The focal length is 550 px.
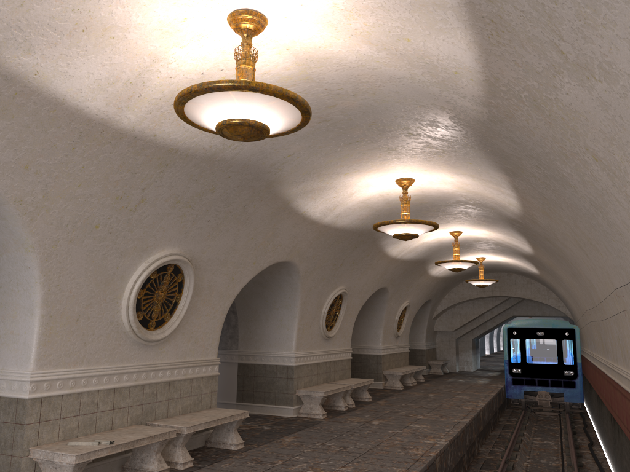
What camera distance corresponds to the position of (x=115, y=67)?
14.4 ft

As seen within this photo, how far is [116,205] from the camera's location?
5.73 metres

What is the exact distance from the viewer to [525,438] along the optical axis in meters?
14.3

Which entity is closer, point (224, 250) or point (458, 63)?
point (458, 63)

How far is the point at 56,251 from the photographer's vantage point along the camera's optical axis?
539 centimetres

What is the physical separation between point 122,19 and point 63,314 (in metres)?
3.18

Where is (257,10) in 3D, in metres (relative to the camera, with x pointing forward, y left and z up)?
(4.03, 0.43, 1.67)

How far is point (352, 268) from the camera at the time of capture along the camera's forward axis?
12.1 m

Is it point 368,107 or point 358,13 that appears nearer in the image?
point 358,13

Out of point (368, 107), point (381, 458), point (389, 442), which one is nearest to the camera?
point (368, 107)

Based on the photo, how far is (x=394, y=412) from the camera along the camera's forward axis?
37.6 feet

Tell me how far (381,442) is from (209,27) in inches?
257

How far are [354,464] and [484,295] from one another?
1590cm

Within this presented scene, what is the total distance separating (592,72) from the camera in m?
2.64

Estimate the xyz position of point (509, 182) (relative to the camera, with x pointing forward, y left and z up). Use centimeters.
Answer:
(687, -244, 68)

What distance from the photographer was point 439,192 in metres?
9.15

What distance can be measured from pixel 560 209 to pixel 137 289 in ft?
16.2

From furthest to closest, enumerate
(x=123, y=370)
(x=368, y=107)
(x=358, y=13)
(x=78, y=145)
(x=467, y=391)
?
1. (x=467, y=391)
2. (x=123, y=370)
3. (x=368, y=107)
4. (x=78, y=145)
5. (x=358, y=13)

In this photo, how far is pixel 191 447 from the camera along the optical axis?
7.61 meters

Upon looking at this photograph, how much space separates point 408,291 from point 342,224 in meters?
7.85

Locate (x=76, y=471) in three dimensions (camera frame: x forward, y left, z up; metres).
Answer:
(5.17, 2.26, -2.24)

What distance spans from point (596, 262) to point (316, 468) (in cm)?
421

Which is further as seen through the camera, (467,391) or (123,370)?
(467,391)
